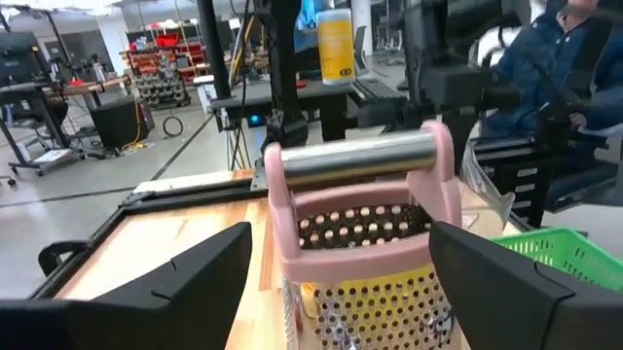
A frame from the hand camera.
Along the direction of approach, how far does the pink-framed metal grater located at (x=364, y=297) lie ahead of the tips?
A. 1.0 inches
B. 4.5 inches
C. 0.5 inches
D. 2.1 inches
D. 2.1 inches

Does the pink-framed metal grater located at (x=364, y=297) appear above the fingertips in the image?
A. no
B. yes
A. no

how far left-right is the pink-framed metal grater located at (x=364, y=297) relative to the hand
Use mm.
19 millimeters to the right.

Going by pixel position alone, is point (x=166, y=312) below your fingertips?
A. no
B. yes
B. yes

